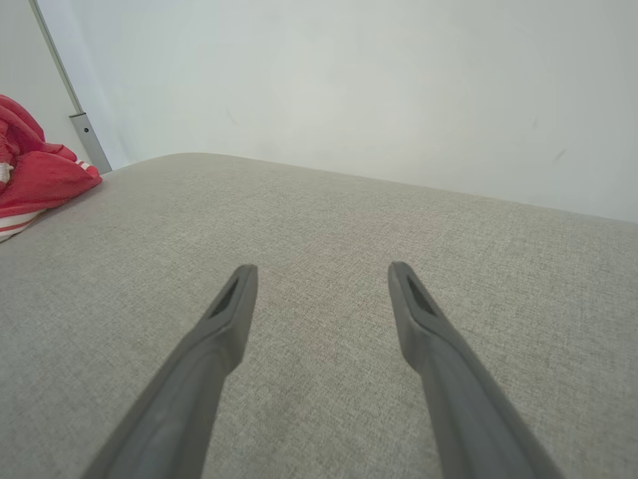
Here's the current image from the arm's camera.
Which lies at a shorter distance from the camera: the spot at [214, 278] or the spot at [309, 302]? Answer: The spot at [309, 302]
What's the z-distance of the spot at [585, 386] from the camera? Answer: Around 4.6in
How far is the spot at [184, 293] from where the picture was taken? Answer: Around 8.1in
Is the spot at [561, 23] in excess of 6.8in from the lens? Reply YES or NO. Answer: YES
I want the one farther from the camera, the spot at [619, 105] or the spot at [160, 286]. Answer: The spot at [619, 105]
